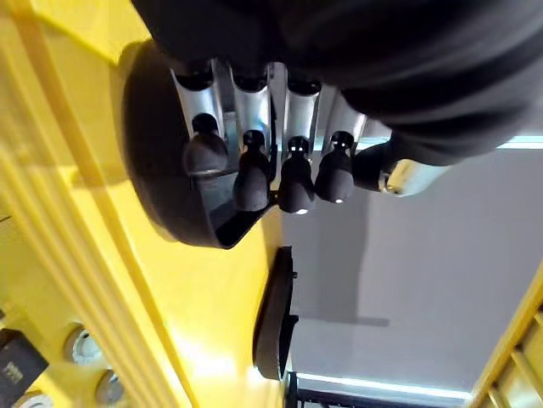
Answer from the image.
Camera-wise, point (56, 66) or point (125, 308), which is closer? Reply in plain English. -> In this photo, of point (56, 66) and point (125, 308), the one closer to the camera is point (56, 66).
Depth-wise, which is further back, point (481, 279) or point (434, 347)? Reply in plain English. -> Between point (481, 279) and point (434, 347), the more distant from the lens is point (434, 347).
Is point (496, 272) nearer to the camera than point (388, 324), or the other way round? Reply in plain English. -> Comparing point (388, 324) with point (496, 272), the nearer to the camera is point (496, 272).
How far from the camera would you say point (165, 293) is (centimetres)? Reply in plain English. -> Point (165, 293) is at a depth of 16.0cm.
What distance is there between point (56, 66) and point (388, 324) (centimetres)? Reply in plain English. -> The vector from point (56, 66) to point (388, 324) has a length of 115.3cm.
